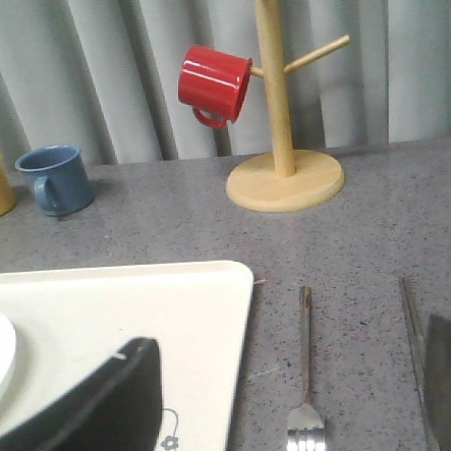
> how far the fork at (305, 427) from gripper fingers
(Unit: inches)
From the end effector fingertips to the fork at (305, 427) it is 9.4in.
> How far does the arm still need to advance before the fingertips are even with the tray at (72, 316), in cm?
Projected onto the approach axis, the distance from the fingertips to the tray at (72, 316) comes to 29.7cm.
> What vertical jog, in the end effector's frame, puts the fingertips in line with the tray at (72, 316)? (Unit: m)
The up/down offset of the tray at (72, 316) from the tool axis, in gripper coordinates, is 0.157m down.
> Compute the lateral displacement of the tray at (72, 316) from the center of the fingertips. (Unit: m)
The side offset from the fingertips to the tray at (72, 316) works out to 0.196m left.
